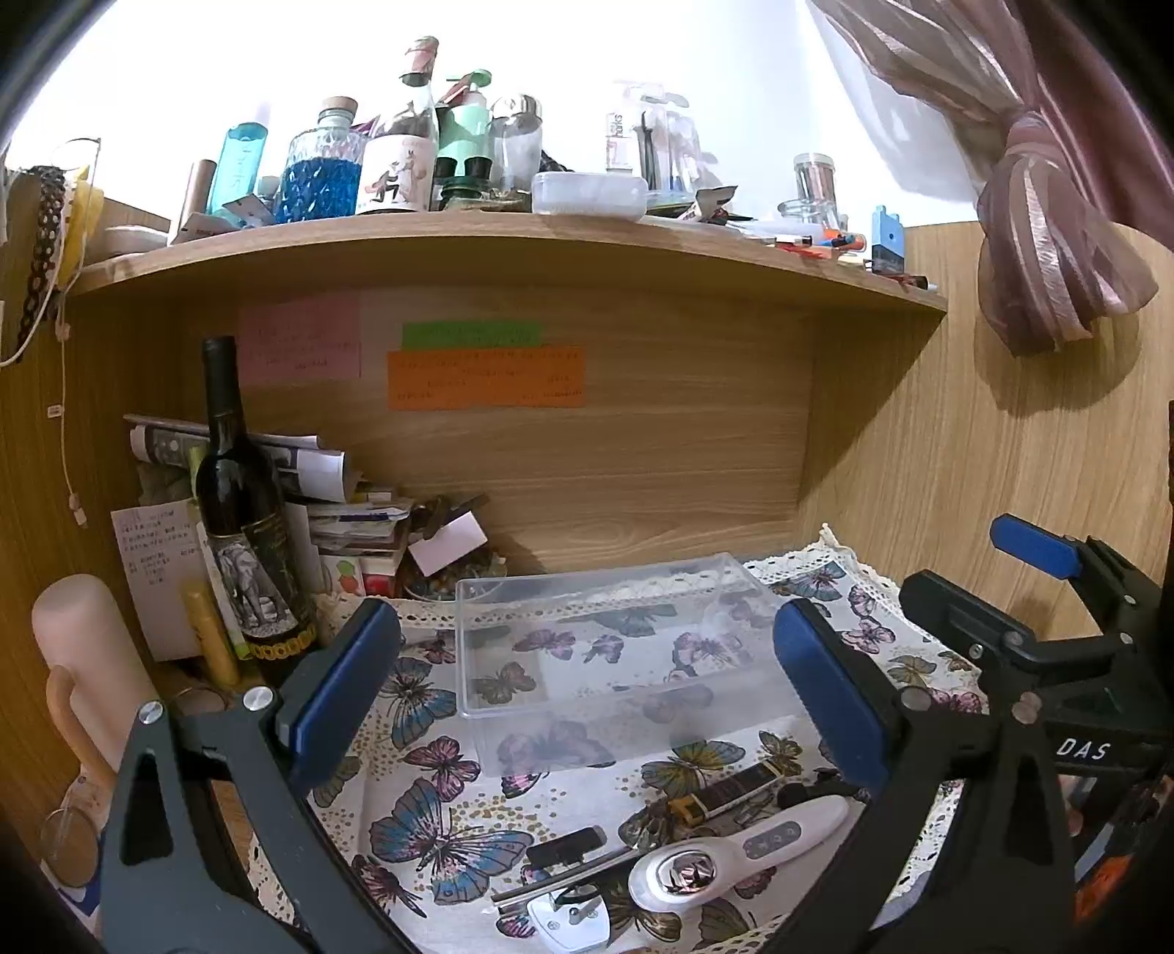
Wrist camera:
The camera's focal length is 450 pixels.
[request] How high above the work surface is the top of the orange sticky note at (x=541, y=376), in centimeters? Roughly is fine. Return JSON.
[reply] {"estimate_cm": 23}
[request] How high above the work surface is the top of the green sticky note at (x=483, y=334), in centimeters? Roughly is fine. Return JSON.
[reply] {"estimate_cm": 27}
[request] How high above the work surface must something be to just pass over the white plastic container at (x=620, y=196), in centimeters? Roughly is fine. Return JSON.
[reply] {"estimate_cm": 35}
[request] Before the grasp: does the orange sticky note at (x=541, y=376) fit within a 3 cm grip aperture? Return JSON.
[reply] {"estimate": false}
